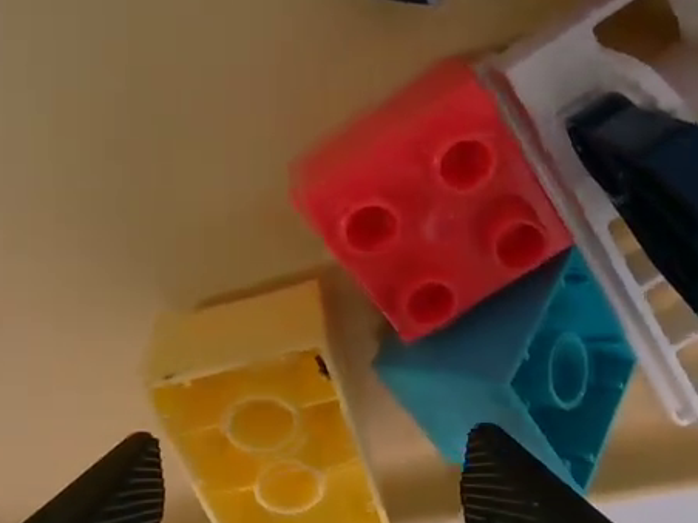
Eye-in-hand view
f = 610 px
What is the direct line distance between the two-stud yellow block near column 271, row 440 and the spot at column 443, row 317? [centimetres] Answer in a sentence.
A straight line from the two-stud yellow block near column 271, row 440 to the spot at column 443, row 317 would be 3.9 cm long.
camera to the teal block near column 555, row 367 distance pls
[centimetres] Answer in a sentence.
The camera depth at the teal block near column 555, row 367 is 10.8 cm.
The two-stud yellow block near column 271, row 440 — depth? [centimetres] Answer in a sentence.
The picture puts the two-stud yellow block near column 271, row 440 at a depth of 11.0 cm.
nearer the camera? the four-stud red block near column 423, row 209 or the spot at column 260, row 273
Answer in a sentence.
Of the spot at column 260, row 273 and the four-stud red block near column 423, row 209, the one nearer the lens is the four-stud red block near column 423, row 209.
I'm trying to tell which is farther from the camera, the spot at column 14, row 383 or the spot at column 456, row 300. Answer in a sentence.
Comparing the spot at column 14, row 383 with the spot at column 456, row 300, the object at greater depth is the spot at column 14, row 383.
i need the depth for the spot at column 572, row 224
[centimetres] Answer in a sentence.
The spot at column 572, row 224 appears at a camera distance of 9.9 cm.
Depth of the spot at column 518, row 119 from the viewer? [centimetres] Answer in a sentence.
Relative to the camera, the spot at column 518, row 119 sits at a depth of 9.2 cm.
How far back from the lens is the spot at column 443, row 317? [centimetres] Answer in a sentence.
The spot at column 443, row 317 is at a depth of 9.9 cm.
